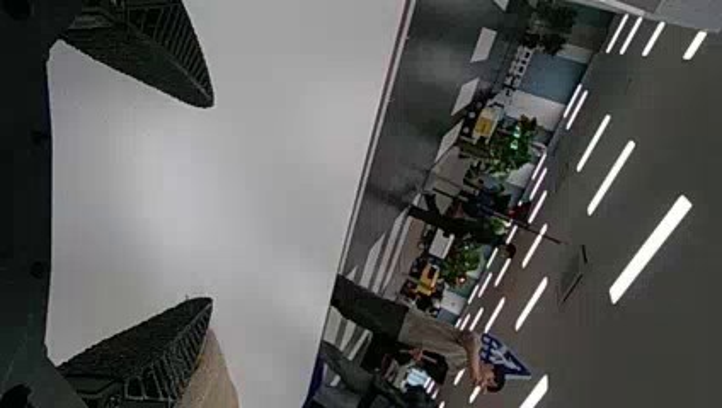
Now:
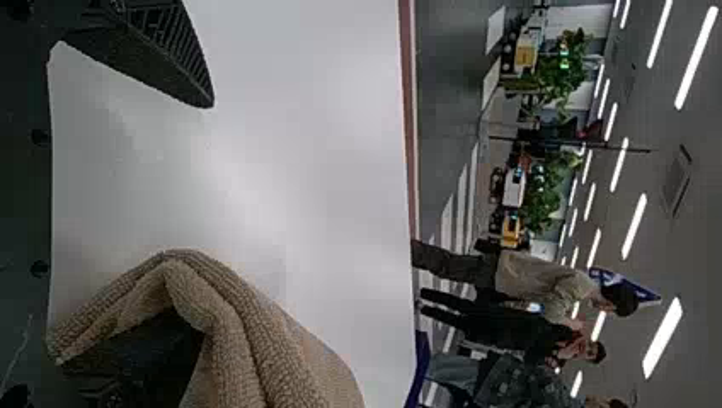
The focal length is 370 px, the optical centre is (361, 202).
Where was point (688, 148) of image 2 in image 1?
[587, 250]
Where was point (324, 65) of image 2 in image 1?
[305, 184]
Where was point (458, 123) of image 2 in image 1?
[410, 169]
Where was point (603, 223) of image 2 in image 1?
[509, 293]
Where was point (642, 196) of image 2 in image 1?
[544, 279]
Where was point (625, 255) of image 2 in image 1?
[518, 327]
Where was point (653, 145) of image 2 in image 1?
[563, 238]
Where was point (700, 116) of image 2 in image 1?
[604, 226]
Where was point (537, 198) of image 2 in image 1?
[460, 254]
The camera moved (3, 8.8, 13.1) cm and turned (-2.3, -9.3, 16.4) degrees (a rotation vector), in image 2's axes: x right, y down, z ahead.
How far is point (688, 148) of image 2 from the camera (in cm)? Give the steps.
Match in image 1: (587, 250)
Lens distortion: small
Without the rotation = (587, 250) rotated by (2.3, 9.3, -16.4) degrees = (681, 157)
Shift in y = 157 − 148 = 9 px, too small to triangulate
Depth ≈ 437.6 cm
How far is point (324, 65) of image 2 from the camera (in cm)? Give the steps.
Match in image 1: (305, 184)
Lens distortion: small
Without the rotation = (305, 184) rotated by (2.3, 9.3, -16.4) degrees = (360, 177)
Shift in y = 177 − 65 = 112 px
Pixels from centre = 177 − 202 = -25 px
Depth = (focal length × move down − pixels from centre × move ahead) ÷ shift = (370 × 8.8 − (-25) × 13.1) ÷ 112 = (3256 − (-327.5)) ÷ 112 = 3583.5 ÷ 112 = 32.0 cm
